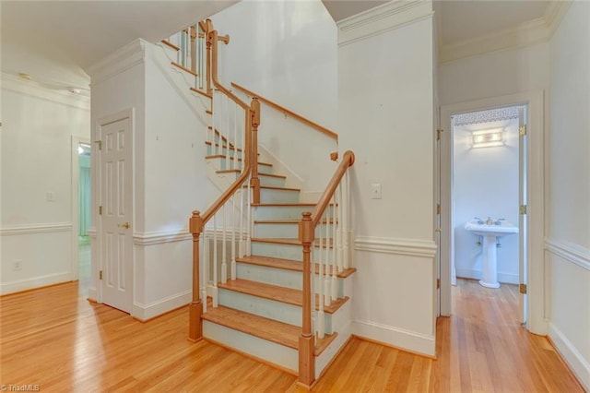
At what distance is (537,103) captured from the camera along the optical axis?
2344mm

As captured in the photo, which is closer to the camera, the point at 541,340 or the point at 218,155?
the point at 541,340

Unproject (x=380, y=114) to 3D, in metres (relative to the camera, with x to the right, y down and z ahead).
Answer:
(0.67, -0.64, 2.15)

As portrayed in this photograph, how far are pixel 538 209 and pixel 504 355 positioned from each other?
1.22m

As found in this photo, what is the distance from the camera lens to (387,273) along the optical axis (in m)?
2.11

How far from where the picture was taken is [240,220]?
2662mm

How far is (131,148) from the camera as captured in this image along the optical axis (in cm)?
269

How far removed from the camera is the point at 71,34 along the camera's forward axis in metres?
2.51

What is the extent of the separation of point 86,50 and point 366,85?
9.21 ft

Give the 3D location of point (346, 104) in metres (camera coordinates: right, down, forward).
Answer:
(0.43, -0.77, 2.31)

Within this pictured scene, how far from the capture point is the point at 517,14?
7.37ft

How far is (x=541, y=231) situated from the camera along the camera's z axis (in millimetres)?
2314

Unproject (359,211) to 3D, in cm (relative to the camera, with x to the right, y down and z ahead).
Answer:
(53, 12, 223)

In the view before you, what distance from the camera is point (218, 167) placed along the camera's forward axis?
10.3ft

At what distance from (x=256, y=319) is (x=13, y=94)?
4.10 meters

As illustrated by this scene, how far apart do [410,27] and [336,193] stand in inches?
53.2

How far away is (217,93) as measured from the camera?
358cm

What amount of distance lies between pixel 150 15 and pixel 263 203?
196cm

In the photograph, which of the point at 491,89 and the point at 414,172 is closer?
the point at 414,172

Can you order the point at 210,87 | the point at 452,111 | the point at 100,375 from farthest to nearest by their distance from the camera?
1. the point at 210,87
2. the point at 452,111
3. the point at 100,375

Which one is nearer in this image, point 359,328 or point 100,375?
point 100,375

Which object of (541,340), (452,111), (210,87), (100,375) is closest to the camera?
(100,375)

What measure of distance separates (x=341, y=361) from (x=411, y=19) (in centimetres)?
251
